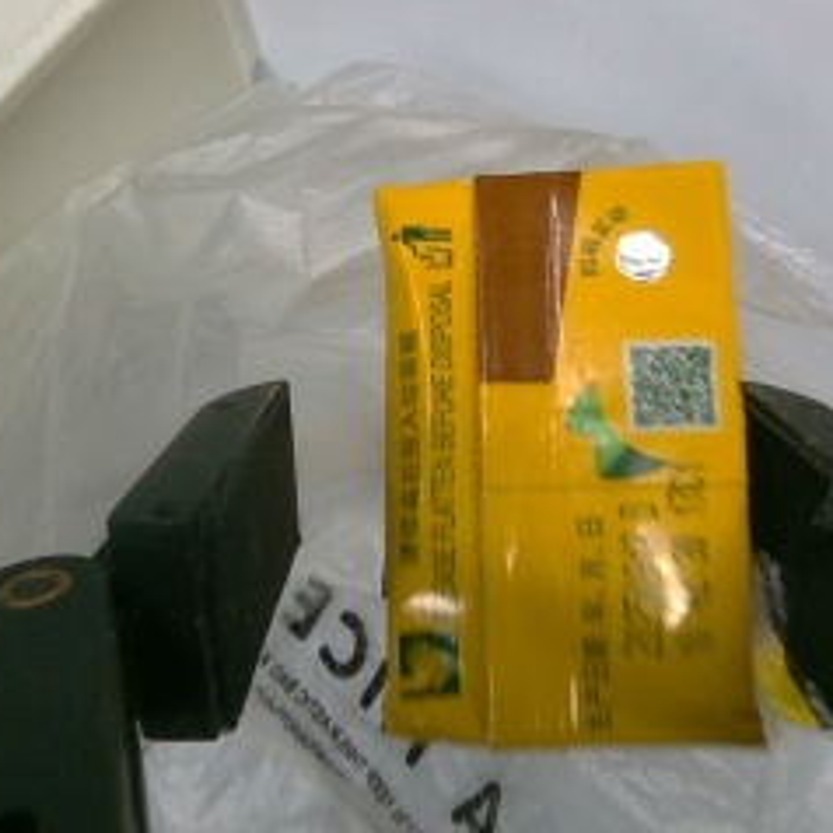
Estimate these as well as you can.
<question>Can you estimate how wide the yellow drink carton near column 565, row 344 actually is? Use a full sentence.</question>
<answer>Edge to edge, the yellow drink carton near column 565, row 344 spans 1.5 in.</answer>
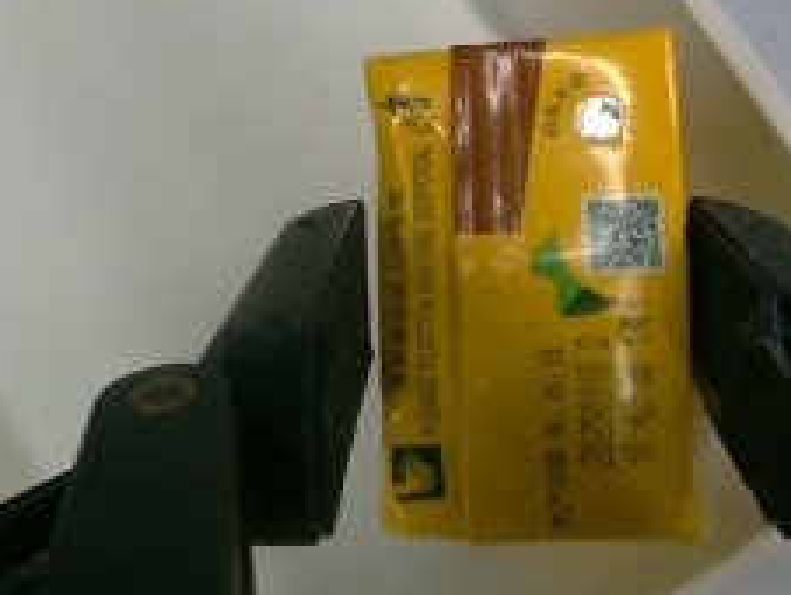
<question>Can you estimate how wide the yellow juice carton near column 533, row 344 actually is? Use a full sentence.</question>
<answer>Edge to edge, the yellow juice carton near column 533, row 344 spans 1.5 in.</answer>
